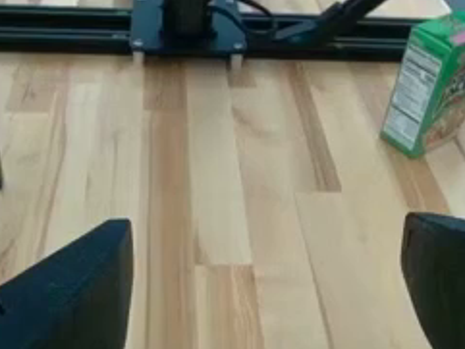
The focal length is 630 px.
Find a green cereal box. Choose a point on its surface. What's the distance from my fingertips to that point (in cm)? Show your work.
Where the fingertips would meet: pixel (266, 246), depth ≈ 11.0 cm
Green cereal box: pixel (448, 51), depth ≈ 52.3 cm
Forward = object depth - fingertip depth = 52.3 - 11.0 = 41.3 cm
Right of the fingertips ≈ 19.1 cm
Down from the fingertips ≈ -9.1 cm
Total distance = √(forward² + right² + down²) = √(41.3² + 19.1² + (-9.1)²) = 46.4 cm
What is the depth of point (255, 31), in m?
0.715
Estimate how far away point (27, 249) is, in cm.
47.0
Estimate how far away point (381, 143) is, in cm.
61.1
